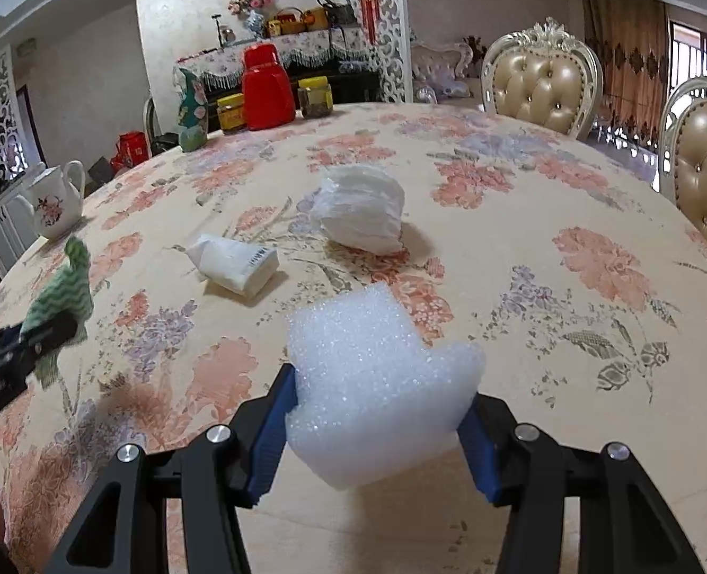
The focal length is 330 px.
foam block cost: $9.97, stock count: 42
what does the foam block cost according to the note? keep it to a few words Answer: it costs $9.97
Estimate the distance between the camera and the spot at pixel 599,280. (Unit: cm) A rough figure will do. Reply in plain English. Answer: Looks like 20 centimetres.
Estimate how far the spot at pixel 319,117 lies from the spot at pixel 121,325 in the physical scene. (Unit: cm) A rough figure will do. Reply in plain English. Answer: Close to 73 centimetres.
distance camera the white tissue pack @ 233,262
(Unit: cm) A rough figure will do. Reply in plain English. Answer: Estimated at 24 centimetres.
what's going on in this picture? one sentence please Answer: a black gripper is holding a piece of white foam over a table with a floral tablecloth, with a few other items scattered around on it.
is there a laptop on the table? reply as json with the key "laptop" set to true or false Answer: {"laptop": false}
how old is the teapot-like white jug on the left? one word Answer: unknown
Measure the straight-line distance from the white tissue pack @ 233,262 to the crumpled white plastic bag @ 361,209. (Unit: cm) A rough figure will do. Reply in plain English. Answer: Close to 11 centimetres.
